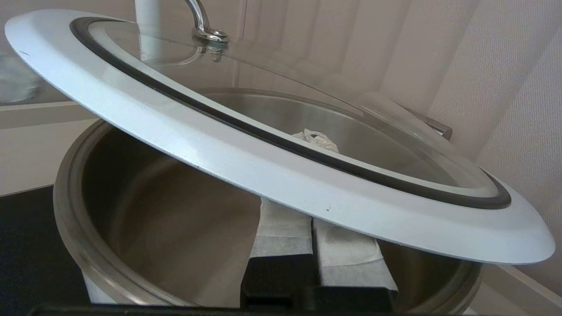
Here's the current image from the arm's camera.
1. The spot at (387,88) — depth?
39.3 cm
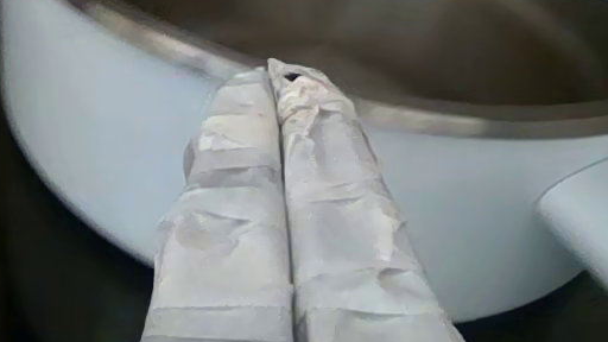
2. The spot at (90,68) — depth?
25.4 cm
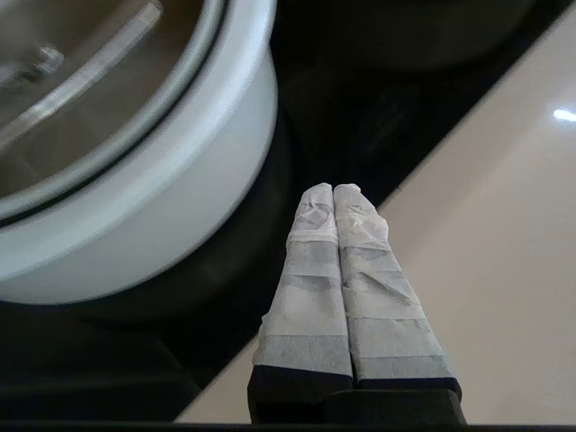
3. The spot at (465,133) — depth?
33.3 cm
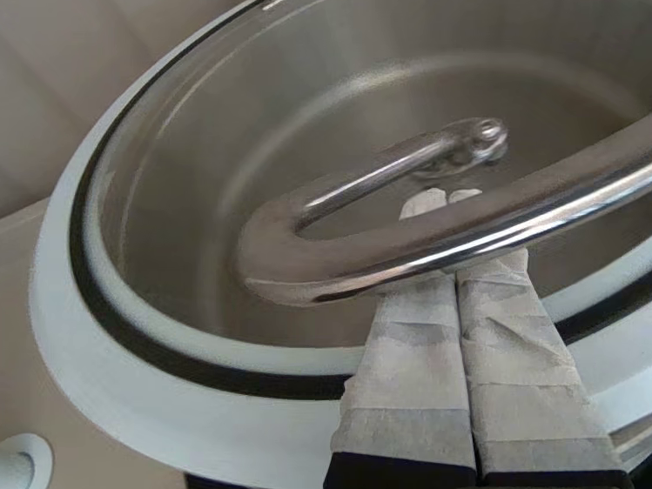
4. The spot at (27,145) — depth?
47.3 cm
